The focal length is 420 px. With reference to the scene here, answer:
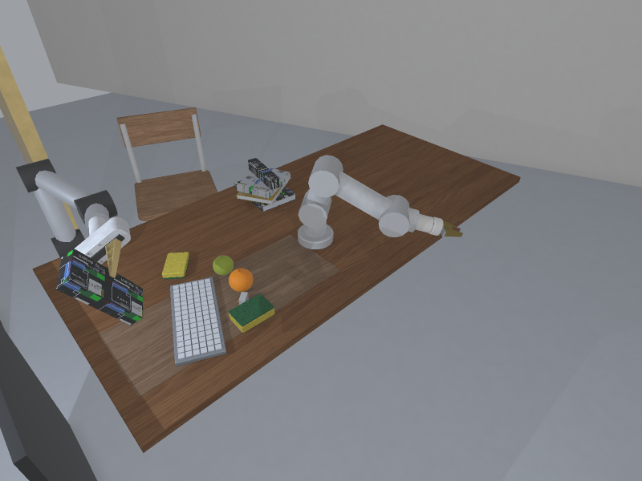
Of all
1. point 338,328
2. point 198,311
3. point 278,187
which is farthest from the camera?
point 338,328

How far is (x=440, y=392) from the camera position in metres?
1.94

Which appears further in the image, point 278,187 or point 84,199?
point 278,187

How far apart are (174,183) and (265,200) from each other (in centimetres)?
108.2

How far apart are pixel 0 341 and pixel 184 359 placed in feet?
1.77

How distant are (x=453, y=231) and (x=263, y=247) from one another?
64.3cm

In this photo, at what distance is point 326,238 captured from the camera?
57.72 inches

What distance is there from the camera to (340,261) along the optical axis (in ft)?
4.68

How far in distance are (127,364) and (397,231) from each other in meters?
0.86

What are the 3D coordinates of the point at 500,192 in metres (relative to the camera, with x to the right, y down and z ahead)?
(0.761, -0.203, 1.798)

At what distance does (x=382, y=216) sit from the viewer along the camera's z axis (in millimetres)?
1323

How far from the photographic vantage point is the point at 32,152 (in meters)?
1.86

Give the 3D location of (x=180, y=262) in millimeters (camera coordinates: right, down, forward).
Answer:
(-459, 72, 1380)

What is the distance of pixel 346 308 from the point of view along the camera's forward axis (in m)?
2.34

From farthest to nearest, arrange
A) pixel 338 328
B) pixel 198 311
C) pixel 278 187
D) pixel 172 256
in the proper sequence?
pixel 338 328
pixel 278 187
pixel 172 256
pixel 198 311

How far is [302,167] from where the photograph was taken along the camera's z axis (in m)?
1.95

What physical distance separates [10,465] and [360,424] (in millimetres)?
1403

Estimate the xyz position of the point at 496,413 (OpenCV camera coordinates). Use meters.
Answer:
(0.768, 0.758, 1.856)

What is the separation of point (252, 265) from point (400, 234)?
49.6 cm

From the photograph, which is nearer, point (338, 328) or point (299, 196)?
point (299, 196)

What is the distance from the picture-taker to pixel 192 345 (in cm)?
112.7

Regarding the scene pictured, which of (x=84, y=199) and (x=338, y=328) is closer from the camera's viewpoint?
(x=84, y=199)

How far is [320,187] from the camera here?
132.5 cm
